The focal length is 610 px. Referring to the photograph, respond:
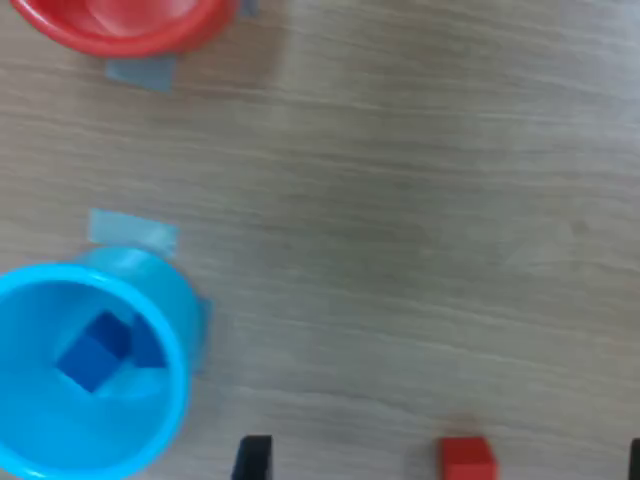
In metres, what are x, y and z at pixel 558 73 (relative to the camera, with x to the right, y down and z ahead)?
(0.115, -0.081, 0.296)

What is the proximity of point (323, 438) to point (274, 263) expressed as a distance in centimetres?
10.3

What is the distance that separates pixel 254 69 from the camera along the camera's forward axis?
0.297 meters

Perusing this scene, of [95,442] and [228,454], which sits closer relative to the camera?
[95,442]

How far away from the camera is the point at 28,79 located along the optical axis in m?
0.299

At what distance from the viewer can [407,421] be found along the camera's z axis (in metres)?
0.336

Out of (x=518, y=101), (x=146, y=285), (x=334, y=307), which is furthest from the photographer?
(x=334, y=307)

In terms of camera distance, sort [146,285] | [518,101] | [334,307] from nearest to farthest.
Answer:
1. [146,285]
2. [518,101]
3. [334,307]

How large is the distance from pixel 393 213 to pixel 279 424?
0.434ft

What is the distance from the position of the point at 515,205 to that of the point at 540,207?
0.013 meters

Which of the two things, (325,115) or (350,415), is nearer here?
(325,115)

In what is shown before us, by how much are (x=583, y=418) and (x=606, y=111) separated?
16.3 cm

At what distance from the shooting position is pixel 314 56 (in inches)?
11.63

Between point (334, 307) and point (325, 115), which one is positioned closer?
point (325, 115)

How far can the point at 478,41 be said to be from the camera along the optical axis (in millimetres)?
293

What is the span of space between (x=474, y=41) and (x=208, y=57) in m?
0.127

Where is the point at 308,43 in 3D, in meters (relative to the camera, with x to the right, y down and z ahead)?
(-0.005, -0.095, 0.294)

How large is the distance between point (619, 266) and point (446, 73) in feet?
0.438

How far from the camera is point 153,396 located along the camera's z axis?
312mm

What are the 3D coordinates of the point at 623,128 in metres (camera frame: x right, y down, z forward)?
(0.149, -0.056, 0.302)

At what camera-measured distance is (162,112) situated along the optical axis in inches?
11.88

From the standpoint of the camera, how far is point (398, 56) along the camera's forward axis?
0.968 feet

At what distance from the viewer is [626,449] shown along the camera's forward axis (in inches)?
13.36
